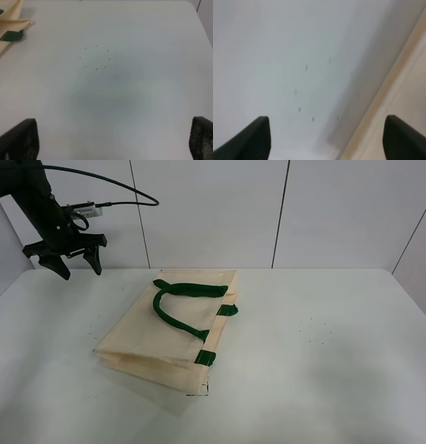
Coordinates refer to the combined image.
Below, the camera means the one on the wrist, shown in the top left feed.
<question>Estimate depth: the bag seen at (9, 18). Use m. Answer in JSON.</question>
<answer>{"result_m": 0.578}</answer>
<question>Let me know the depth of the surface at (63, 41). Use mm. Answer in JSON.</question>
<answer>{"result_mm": 537}</answer>
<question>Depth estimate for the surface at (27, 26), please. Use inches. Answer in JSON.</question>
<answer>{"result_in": 22.6}</answer>
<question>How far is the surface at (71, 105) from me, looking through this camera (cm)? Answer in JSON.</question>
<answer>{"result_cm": 40.7}</answer>
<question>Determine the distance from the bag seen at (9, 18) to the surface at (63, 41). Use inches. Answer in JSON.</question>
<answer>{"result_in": 7.1}</answer>
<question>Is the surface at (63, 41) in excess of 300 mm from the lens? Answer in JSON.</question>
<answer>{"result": true}</answer>
